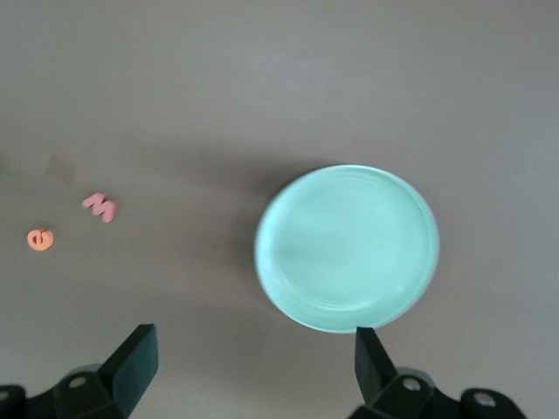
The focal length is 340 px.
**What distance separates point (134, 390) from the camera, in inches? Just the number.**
5.0

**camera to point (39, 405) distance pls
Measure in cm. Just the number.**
10.2

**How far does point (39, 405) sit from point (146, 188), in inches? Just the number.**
11.8

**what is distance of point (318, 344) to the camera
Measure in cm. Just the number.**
42.7

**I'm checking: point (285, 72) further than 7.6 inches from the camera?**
Yes

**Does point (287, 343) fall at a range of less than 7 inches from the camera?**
No

